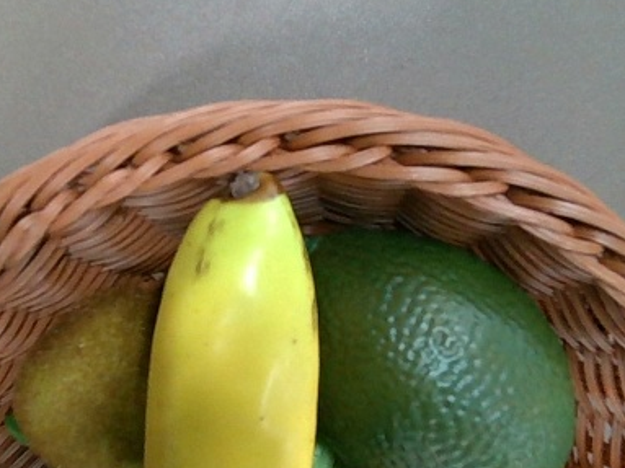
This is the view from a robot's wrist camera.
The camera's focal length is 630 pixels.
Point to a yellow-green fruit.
(88, 392)
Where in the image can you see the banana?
(230, 424)
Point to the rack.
Not in frame.
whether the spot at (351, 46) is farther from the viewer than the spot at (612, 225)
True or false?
True.
